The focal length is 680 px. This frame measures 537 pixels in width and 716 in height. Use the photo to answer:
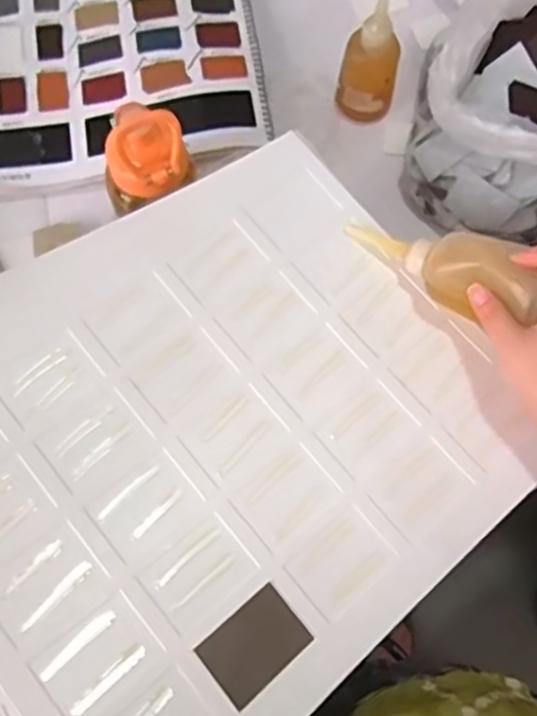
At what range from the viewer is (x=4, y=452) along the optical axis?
0.470 meters

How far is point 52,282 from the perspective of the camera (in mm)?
534

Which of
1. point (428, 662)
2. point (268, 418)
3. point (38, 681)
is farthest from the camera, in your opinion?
point (428, 662)

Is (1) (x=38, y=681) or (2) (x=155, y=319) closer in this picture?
(1) (x=38, y=681)

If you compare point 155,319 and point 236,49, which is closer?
point 155,319

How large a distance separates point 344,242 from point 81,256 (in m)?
0.218

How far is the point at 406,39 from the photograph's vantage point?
0.829 meters

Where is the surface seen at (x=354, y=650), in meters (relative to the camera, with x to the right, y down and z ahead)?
(0.058, 0.198, 0.457)

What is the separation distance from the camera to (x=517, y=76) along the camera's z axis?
70.6 cm

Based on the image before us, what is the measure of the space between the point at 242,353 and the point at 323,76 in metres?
0.436

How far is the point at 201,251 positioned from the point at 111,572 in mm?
259

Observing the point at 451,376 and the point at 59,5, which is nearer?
the point at 451,376

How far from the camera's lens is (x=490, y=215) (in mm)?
699

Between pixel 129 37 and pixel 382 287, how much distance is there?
46.0 cm

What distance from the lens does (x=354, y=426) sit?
52.0 centimetres

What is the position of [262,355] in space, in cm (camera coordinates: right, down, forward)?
(-0.5, -0.2, 53.2)

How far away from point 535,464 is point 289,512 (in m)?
0.193

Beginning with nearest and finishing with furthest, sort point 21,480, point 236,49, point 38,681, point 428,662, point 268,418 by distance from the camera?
point 38,681 < point 21,480 < point 268,418 < point 236,49 < point 428,662

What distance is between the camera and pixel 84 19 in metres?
0.797

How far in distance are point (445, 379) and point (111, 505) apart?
0.901ft

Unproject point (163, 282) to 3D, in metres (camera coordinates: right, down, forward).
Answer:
(-0.084, -0.060, 0.540)

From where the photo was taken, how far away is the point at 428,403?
532 mm

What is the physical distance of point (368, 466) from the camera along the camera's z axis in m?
0.508
